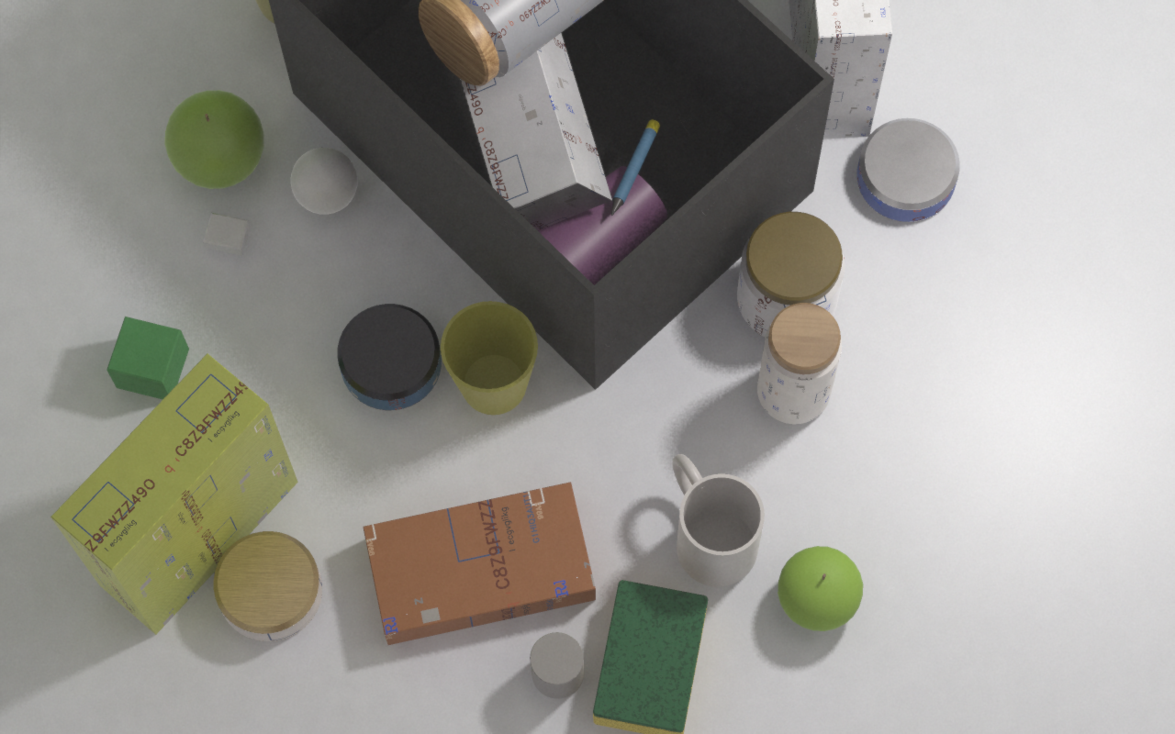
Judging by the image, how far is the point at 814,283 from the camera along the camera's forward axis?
83.40 inches

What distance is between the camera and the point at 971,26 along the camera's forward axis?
7.557ft

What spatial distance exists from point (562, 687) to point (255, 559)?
26.9 centimetres

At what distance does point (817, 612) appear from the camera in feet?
6.800

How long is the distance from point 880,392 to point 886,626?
0.657ft

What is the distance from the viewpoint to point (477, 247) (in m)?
2.161

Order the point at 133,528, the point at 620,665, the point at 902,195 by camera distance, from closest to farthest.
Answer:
the point at 133,528 → the point at 620,665 → the point at 902,195

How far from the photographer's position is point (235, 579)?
82.85 inches

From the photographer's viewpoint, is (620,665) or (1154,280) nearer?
(620,665)

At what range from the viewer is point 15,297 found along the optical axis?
2.225 m

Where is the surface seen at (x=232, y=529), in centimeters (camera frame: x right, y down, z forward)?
(-28.5, 13.1, 210.8)

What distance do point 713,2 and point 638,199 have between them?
0.579 ft

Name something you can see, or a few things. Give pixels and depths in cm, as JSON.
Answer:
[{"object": "mug", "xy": [717, 525], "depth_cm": 214.9}, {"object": "sponge", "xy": [650, 659], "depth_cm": 207.7}]

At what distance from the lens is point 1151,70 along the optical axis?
2288 mm

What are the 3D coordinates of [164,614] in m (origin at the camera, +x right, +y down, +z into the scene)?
(-0.340, 0.199, 2.108)

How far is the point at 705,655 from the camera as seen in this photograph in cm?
211.6

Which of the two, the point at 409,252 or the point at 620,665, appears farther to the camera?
the point at 409,252

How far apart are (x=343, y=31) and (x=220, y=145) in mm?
156
